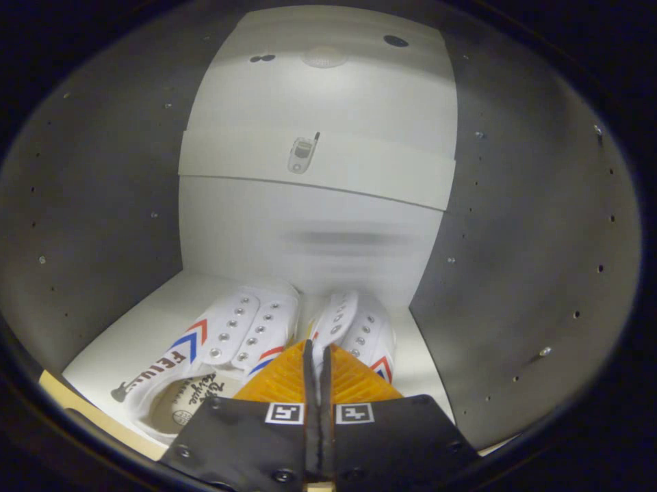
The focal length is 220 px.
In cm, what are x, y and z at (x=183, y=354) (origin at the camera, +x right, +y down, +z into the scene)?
(-10.8, 9.3, 12.3)

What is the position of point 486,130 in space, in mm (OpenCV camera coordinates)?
(158, -134, 151)

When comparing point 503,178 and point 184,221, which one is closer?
point 503,178

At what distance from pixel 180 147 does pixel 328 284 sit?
29.5 cm

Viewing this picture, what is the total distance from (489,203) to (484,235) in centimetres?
3.4

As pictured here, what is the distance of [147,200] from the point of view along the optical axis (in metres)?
0.192

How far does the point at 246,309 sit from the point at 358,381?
0.133 metres

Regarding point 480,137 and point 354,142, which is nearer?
point 480,137

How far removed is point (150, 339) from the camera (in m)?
0.148

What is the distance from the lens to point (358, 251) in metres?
0.270

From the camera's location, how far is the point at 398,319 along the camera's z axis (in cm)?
26.7

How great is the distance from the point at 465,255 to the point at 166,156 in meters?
0.358

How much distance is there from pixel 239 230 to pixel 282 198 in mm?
72

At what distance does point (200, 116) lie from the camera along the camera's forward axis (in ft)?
0.693

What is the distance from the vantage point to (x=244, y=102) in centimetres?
20.8

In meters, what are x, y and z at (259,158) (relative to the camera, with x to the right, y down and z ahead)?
(-0.079, -0.118, 0.234)

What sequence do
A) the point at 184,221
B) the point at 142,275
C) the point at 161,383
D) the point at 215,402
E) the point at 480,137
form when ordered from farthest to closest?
1. the point at 184,221
2. the point at 142,275
3. the point at 480,137
4. the point at 161,383
5. the point at 215,402

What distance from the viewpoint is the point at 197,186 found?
0.245 metres

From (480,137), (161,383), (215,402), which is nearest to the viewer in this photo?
(215,402)

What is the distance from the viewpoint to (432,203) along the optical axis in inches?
9.62

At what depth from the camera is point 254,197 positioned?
0.821 feet

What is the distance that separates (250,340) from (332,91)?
0.308 m

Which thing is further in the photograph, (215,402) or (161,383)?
(161,383)
